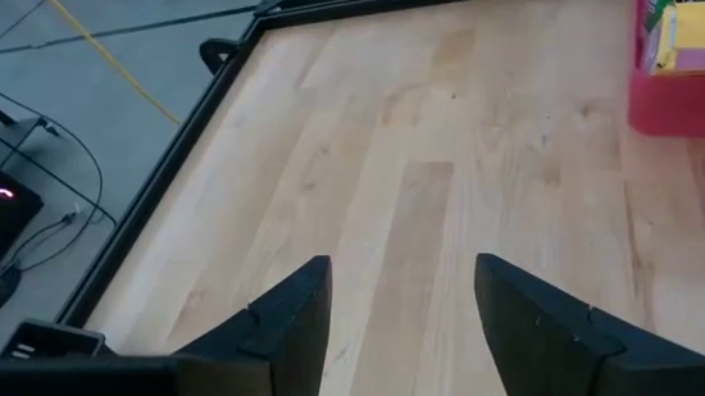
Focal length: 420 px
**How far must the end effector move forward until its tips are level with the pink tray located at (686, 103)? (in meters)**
Around 0.219 m to go.

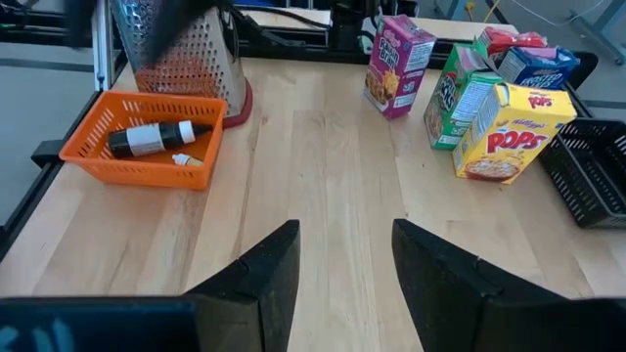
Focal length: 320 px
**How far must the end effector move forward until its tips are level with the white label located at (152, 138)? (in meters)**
Around 0.273 m to go.

